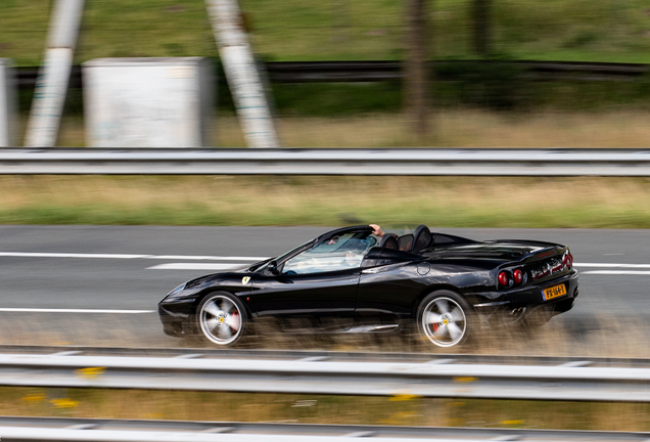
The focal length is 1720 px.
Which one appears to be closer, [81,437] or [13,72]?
[81,437]

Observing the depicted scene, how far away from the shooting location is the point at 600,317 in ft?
51.8

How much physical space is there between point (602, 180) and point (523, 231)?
507cm

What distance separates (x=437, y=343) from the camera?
1370 centimetres

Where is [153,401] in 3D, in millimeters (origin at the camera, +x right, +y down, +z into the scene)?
(-1160, 1222, 11672)

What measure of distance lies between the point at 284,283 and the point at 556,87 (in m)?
43.0

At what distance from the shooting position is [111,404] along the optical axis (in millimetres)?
11891

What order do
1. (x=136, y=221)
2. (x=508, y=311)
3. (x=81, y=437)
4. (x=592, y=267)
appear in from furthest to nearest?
1. (x=136, y=221)
2. (x=592, y=267)
3. (x=508, y=311)
4. (x=81, y=437)

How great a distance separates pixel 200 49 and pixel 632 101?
62.0 ft

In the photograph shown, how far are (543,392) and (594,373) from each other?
11.4 inches

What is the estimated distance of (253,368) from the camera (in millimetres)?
9742

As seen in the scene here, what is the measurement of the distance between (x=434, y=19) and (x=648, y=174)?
4789cm

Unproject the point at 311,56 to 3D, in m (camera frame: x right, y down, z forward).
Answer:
(-0.54, -6.39, 67.06)

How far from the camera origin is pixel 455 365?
955 centimetres

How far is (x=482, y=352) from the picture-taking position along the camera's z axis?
13320mm

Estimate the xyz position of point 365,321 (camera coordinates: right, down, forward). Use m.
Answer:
(0.33, 0.83, 14.26)

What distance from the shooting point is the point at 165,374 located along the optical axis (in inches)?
392

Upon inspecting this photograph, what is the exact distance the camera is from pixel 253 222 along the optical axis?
84.9 feet

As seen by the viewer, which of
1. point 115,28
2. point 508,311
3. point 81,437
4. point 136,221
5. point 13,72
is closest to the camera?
point 81,437

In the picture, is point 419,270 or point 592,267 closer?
point 419,270

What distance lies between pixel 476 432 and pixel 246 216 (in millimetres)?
17880

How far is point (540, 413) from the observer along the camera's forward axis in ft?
36.3

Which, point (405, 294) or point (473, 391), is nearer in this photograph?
point (473, 391)
